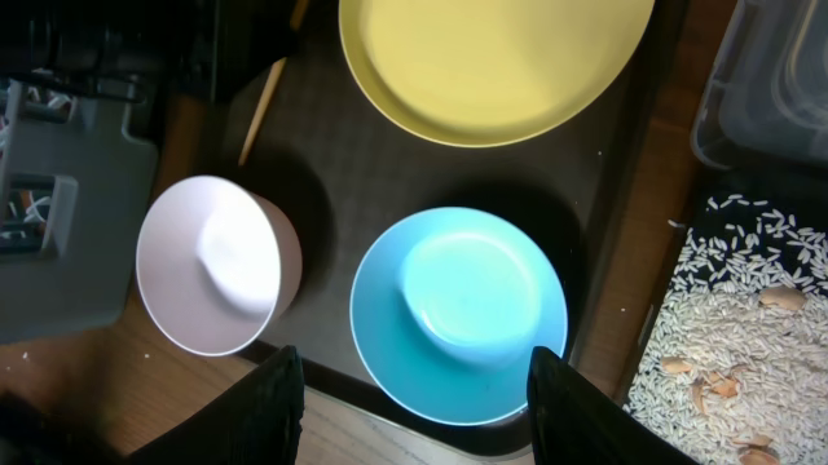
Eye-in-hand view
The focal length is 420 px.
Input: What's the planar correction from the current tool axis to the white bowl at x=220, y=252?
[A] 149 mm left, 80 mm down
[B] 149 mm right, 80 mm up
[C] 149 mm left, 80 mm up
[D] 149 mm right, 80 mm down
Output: [A] 149 mm left, 80 mm down
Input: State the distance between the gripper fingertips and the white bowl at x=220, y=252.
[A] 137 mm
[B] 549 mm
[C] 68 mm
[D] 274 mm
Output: [D] 274 mm
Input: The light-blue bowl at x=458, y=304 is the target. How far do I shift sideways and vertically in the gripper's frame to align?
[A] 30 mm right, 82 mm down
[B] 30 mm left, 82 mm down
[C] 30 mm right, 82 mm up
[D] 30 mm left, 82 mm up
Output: [A] 30 mm right, 82 mm down
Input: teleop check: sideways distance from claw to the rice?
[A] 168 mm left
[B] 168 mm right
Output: [B] 168 mm right
